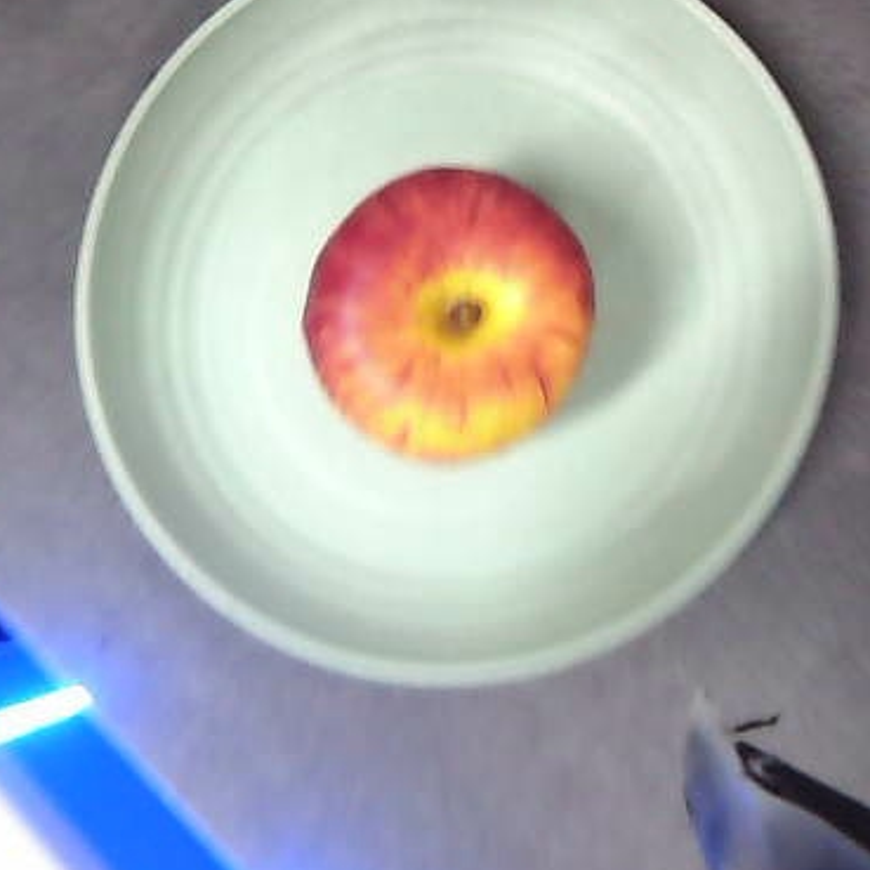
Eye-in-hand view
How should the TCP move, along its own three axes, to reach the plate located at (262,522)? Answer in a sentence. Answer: You'd move 1.9 centimetres to the left, 3.5 centimetres down and 17.9 centimetres forward.
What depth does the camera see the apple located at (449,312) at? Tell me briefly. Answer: Close to 24.1 centimetres.
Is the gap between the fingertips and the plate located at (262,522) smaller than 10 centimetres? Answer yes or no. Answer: no
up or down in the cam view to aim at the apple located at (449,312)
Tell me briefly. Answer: Up, in the camera frame.
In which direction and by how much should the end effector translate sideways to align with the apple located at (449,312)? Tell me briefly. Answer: 2.8 centimetres to the right or so.
